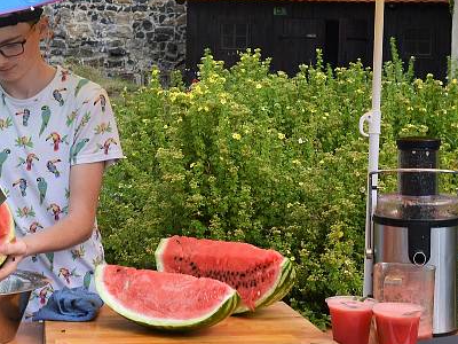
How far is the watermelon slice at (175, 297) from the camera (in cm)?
277.9
